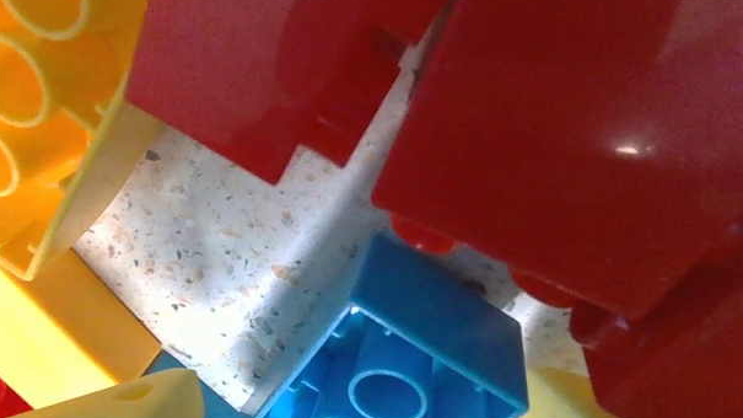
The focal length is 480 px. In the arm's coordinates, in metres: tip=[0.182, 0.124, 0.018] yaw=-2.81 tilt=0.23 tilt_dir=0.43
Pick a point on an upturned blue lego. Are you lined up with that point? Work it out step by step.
Upturned blue lego: at (387, 406)
Going straight down, the gripper lands at: (359, 392)
Error right in the picture ≈ 0.007 m
Error up in the picture ≈ 0.010 m (as if seen from straight overhead; perspective puts the point's pixel below the landing spot)
Picture right, in the arm's axes = (cos(yaw), sin(yaw)) = (cos(-2.81), sin(-2.81)) = (-0.946, -0.326)
Picture up, in the arm's axes = (-sin(yaw), cos(yaw)) = (0.326, -0.946)
Move = error right × picture right + error up × picture up = 0.007 × (-0.946, -0.326) + 0.010 × (0.326, -0.946) = (-0.003, -0.012) m
Goal = tip + move = (0.182, 0.124) + (-0.003, -0.012) = (0.179, 0.112) m
Distance to move = √((-0.003)² + (-0.012)²) = 0.012 m
Lined up (within 0.02 m)? 0.012 < 0.02, so yes
